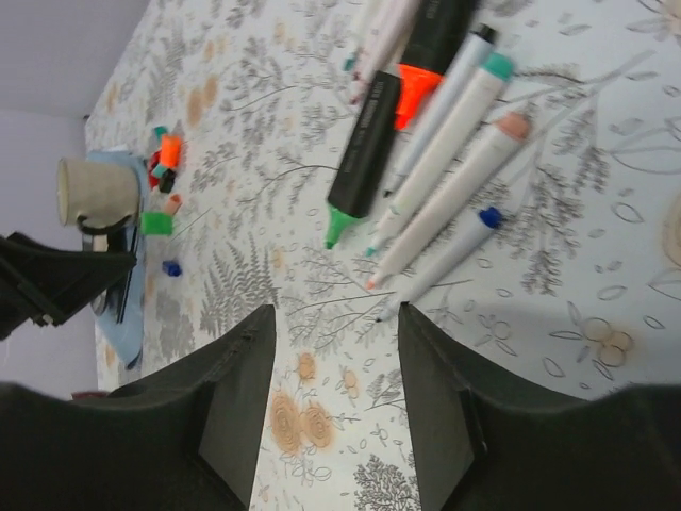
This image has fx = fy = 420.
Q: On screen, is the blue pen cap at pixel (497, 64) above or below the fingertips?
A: above
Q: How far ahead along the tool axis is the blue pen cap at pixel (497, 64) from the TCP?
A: 0.084 metres
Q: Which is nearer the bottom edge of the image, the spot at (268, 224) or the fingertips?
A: the fingertips
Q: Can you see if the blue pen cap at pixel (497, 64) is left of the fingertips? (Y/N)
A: N
